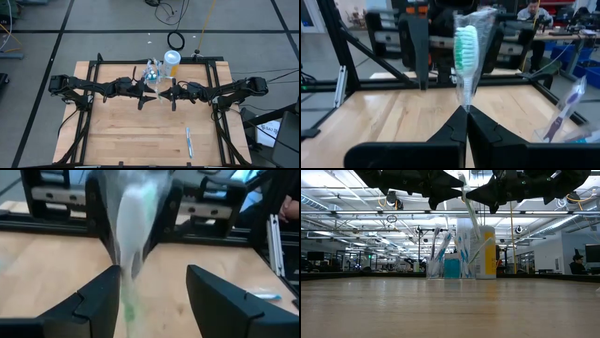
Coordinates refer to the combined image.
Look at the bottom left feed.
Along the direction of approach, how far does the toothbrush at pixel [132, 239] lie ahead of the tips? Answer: About 1.0 cm.
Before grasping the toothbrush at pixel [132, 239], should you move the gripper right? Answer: No.
